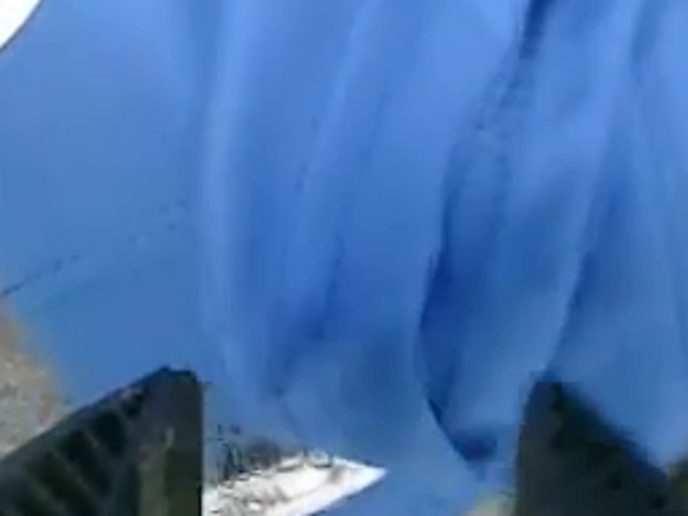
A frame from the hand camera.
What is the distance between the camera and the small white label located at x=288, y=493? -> 18.3 centimeters
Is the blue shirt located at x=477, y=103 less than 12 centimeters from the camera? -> No
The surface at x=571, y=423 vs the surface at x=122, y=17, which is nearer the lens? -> The surface at x=571, y=423
